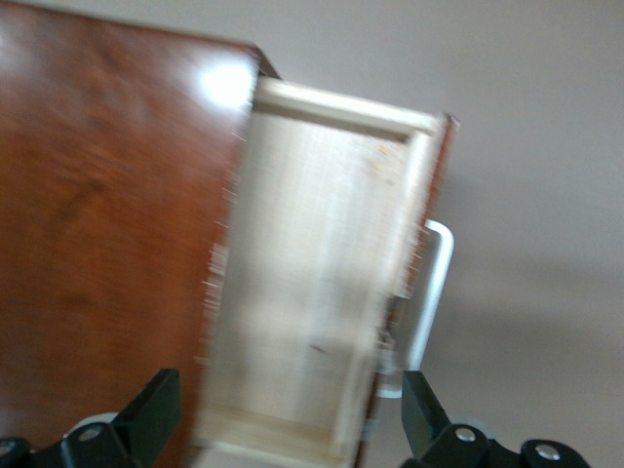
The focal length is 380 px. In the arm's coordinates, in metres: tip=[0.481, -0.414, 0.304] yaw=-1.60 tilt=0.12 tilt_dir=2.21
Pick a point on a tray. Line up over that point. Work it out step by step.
Tray: pixel (322, 292)
Going straight down, the gripper lands at: (324, 268)
Offset right in the picture ≈ -0.002 m
Offset up in the picture ≈ -0.024 m
Picture right, in the arm's axes = (cos(yaw), sin(yaw)) = (cos(-1.60), sin(-1.60)) = (-0.029, -1.000)
Picture up, in the arm's axes = (-sin(yaw), cos(yaw)) = (1.000, -0.029)
Move = offset right × picture right + offset up × picture up = -0.002 × (-0.029, -1.000) + (-0.024) × (1.000, -0.029) = (-0.024, 0.003) m
New position = tip + move = (0.481, -0.414) + (-0.024, 0.003) = (0.457, -0.411) m
Distance to move = √((-0.024)² + 0.003²) = 0.024 m
Lined up before the move (within 0.02 m)? 0.024 ≥ 0.02, so no
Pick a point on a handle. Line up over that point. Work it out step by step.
Handle: pixel (428, 292)
Going straight down, the gripper lands at: (324, 268)
Offset right in the picture ≈ 0.094 m
Offset up in the picture ≈ -0.016 m
Picture right, in the arm's axes = (cos(yaw), sin(yaw)) = (cos(-1.60), sin(-1.60)) = (-0.029, -1.000)
Picture up, in the arm's axes = (-sin(yaw), cos(yaw)) = (1.000, -0.029)
Move = offset right × picture right + offset up × picture up = 0.094 × (-0.029, -1.000) + (-0.016) × (1.000, -0.029) = (-0.019, -0.094) m
New position = tip + move = (0.481, -0.414) + (-0.019, -0.094) = (0.462, -0.508) m
Distance to move = √((-0.019)² + (-0.094)²) = 0.096 m
Lined up before the move (within 0.02 m)? 0.096 ≥ 0.02, so no
